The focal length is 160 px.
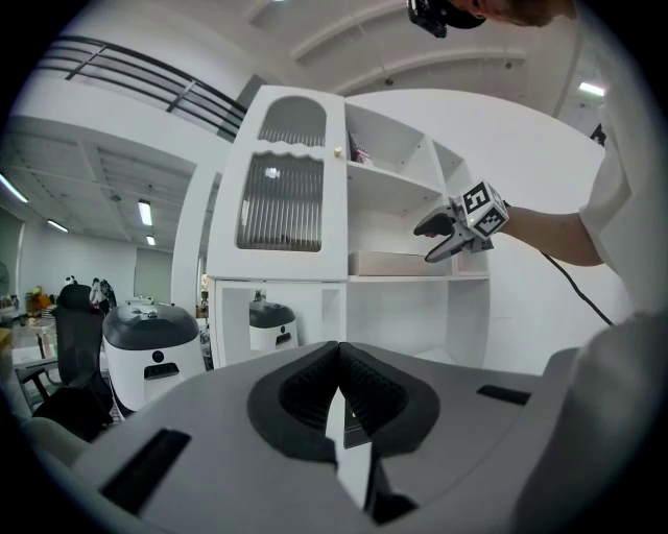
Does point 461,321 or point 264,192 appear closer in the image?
point 264,192

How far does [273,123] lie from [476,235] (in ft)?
1.862

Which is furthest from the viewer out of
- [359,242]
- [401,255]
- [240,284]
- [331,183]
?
[359,242]

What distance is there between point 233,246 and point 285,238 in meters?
0.109

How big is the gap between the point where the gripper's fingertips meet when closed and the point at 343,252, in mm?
249

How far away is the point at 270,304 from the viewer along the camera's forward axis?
3.958 ft

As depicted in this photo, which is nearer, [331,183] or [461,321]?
[331,183]

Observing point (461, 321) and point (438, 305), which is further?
point (438, 305)

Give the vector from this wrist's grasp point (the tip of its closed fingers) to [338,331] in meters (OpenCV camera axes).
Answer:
(-0.001, 0.100, 0.238)

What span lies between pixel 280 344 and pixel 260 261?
0.972m

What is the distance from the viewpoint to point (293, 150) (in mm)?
338

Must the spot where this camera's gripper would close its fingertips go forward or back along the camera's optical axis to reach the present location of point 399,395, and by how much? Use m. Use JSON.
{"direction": "back", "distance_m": 0.057}

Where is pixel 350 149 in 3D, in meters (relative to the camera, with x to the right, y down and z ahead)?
(0.053, -0.428, 0.505)

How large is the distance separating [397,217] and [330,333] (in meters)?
0.587

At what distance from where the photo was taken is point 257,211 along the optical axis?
1.017ft

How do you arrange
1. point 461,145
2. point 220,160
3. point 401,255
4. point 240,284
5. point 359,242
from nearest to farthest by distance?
point 240,284 < point 401,255 < point 359,242 < point 461,145 < point 220,160

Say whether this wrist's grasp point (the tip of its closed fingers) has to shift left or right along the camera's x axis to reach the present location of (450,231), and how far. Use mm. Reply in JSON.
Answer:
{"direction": "right", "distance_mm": 279}

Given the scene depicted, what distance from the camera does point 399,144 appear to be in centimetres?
60.3

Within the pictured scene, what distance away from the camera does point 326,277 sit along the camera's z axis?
33.0 centimetres

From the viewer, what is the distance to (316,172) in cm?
35.0

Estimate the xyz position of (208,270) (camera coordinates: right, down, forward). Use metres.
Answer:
(-0.257, 0.011, 0.267)

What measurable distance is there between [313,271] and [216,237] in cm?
21.7

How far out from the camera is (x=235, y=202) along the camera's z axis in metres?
0.292

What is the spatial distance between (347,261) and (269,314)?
913mm

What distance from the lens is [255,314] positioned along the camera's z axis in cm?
97.1

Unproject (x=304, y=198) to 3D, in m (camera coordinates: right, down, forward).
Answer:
(-0.071, -0.151, 0.338)

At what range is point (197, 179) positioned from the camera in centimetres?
113.9
